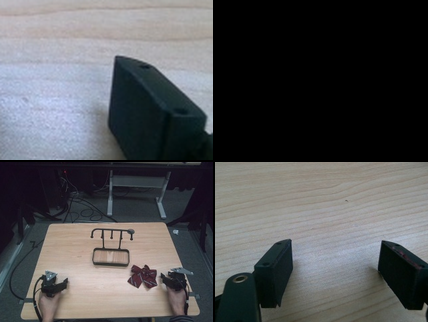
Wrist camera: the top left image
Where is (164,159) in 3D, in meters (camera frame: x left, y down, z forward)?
(-0.011, 0.016, 0.078)

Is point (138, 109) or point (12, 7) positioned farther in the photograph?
point (12, 7)

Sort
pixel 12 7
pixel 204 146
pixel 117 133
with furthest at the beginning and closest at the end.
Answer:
pixel 12 7 → pixel 117 133 → pixel 204 146

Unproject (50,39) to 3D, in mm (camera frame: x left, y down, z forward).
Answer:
(21, -15, 128)

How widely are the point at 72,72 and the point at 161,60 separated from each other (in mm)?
32

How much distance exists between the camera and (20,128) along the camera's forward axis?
0.110 meters

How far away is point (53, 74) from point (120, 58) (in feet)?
0.105

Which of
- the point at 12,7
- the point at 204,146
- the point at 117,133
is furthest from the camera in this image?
the point at 12,7

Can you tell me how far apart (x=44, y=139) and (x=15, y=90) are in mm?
20

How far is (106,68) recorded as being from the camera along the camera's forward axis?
0.127m

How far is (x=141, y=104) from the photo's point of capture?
0.085m

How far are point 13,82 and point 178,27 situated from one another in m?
0.066

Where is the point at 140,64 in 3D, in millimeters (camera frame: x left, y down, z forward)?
(-8, -4, 96)

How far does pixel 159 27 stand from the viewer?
140 millimetres

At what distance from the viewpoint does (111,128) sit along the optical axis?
11.6cm

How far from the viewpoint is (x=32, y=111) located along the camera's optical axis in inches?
4.48

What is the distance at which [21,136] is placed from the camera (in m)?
0.109

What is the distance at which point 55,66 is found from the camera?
12.3 centimetres

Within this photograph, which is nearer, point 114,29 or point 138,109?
point 138,109

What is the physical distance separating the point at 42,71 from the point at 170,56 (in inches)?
1.85

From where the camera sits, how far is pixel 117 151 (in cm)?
11.4
